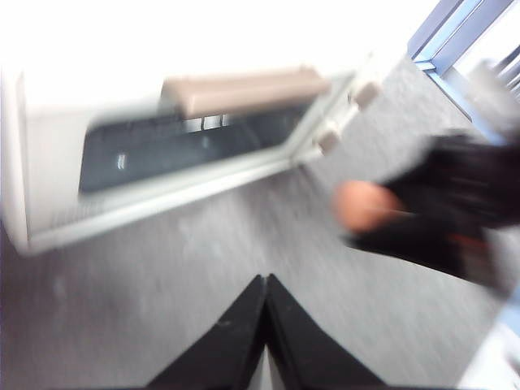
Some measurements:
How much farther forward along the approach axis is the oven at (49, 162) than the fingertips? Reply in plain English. Measured along the approach axis, the fingertips are short of the oven at (49, 162) by 111 mm.
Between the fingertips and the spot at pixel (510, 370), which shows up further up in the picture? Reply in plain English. The fingertips are further up in the picture.
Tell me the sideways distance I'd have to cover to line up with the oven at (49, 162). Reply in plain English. Centering the tool tip on the oven at (49, 162) calls for a sideways translation of 132 mm left.
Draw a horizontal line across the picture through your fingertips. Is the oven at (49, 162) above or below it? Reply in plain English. The oven at (49, 162) appears above the fingertips in the picture.
